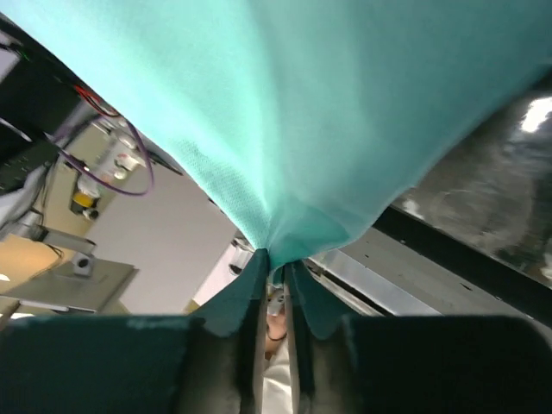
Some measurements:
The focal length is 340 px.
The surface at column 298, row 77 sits 8.0 centimeters from the camera.
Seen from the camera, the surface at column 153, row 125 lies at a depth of 14.6 centimeters.
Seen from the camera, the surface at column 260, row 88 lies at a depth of 9.3 centimeters.
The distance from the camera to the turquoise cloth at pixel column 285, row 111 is 9.2 centimeters.
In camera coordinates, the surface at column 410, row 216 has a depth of 14.9 centimeters.
